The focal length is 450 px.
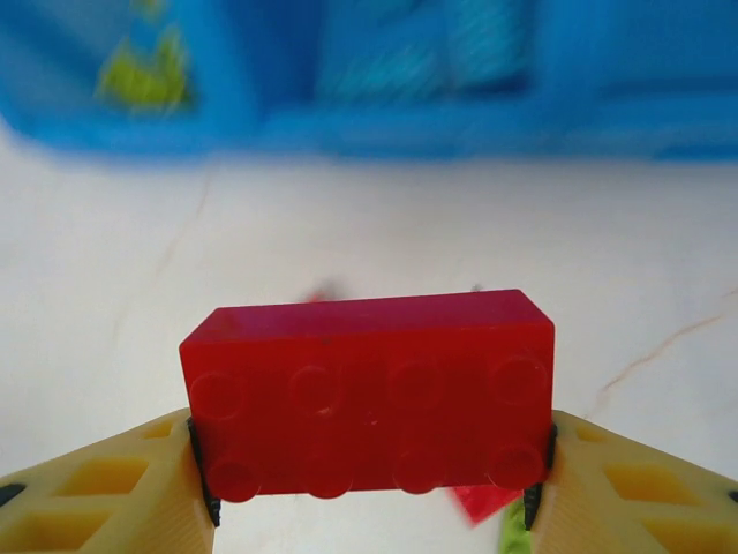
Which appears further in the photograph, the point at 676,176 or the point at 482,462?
the point at 676,176

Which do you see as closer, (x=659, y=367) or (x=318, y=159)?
(x=659, y=367)

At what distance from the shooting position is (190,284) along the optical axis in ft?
0.93

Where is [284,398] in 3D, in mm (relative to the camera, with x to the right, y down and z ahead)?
(-14, 21, 77)

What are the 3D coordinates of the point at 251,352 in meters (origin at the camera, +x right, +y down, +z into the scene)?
(-0.019, 0.013, 0.076)

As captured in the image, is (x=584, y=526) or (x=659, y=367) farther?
(x=659, y=367)

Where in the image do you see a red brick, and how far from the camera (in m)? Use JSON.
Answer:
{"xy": [369, 392], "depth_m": 0.077}

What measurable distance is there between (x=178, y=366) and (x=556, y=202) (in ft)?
0.78

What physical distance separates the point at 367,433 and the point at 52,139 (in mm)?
281

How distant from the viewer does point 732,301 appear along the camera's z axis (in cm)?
21.2

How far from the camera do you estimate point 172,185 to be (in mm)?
302

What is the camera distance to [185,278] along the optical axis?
286 millimetres

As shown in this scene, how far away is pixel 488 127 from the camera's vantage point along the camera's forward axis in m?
0.20

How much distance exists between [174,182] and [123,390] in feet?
0.45

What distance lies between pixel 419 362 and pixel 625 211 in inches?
8.06

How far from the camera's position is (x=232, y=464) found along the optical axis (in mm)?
70

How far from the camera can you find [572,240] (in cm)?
23.4

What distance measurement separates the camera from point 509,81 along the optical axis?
0.780ft
